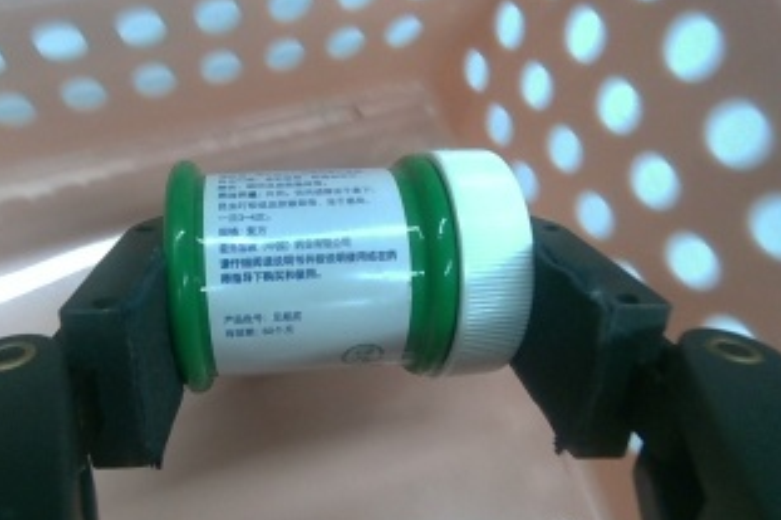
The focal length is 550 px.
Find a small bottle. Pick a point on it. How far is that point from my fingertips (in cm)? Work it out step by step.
Where the fingertips would meet: pixel (338, 265), depth ≈ 10.8 cm
Small bottle: pixel (342, 267), depth ≈ 8.6 cm
Forward = object depth − fingertip depth = 8.6 − 10.8 = -2.2 cm
Right of the fingertips ≈ 0.0 cm
Down from the fingertips ≈ 0.1 cm
Total distance = √(forward² + right² + down²) = √((-2.2)² + 0.0² + 0.1²) = 2.2 cm
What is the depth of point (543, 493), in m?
0.131
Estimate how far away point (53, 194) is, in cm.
13.1
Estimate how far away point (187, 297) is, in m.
0.085
